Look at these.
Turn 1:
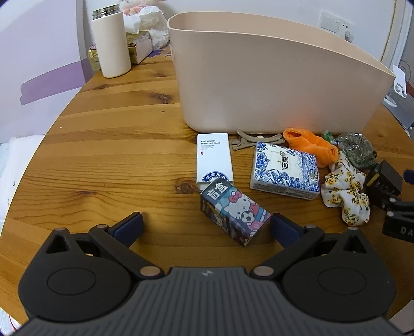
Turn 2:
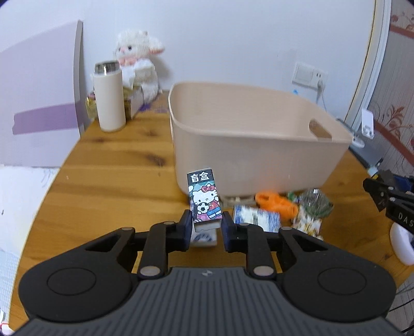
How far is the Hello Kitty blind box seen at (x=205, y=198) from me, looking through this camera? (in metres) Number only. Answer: 0.15
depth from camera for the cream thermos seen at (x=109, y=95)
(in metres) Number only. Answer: 0.34
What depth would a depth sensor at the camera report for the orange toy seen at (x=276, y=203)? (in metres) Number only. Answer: 0.26
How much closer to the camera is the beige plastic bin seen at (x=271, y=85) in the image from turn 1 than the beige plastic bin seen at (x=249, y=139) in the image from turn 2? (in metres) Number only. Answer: 0.05
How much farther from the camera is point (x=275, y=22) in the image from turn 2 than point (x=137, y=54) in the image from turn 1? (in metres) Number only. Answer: 0.15
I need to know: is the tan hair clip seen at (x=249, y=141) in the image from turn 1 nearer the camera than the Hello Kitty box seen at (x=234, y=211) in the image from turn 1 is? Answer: no
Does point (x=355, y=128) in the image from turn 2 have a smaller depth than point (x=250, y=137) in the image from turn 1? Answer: no
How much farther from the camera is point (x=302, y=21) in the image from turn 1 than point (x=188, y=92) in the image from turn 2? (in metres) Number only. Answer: 0.10
